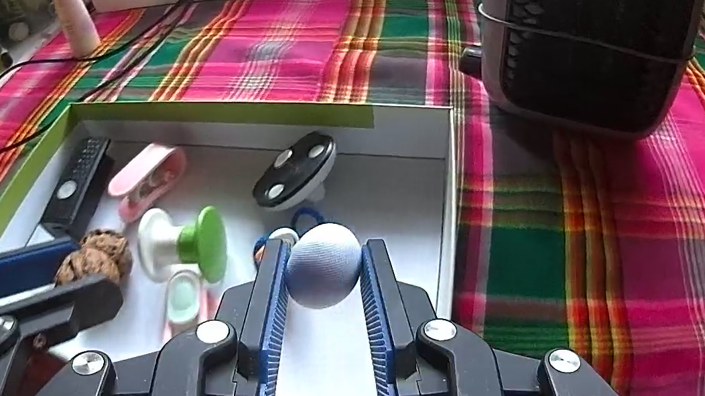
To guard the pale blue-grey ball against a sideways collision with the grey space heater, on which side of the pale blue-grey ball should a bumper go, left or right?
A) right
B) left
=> A)
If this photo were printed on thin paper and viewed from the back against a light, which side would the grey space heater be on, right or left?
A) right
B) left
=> B)
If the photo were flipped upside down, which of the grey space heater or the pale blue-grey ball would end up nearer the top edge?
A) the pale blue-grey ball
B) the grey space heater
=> A)
